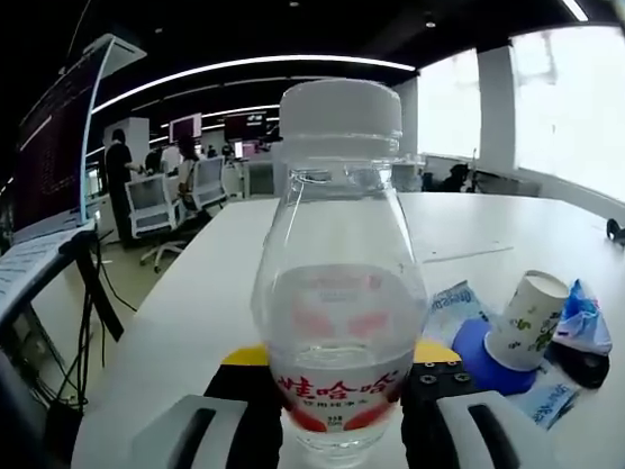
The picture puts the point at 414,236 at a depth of 48.4 cm.
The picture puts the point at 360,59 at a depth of 315.1 cm.
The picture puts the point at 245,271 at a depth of 38.0 cm.
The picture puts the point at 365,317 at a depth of 6.0 cm.
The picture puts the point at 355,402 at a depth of 6.4 cm.
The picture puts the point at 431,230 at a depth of 51.7 cm.
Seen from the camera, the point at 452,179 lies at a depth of 222.0 cm.
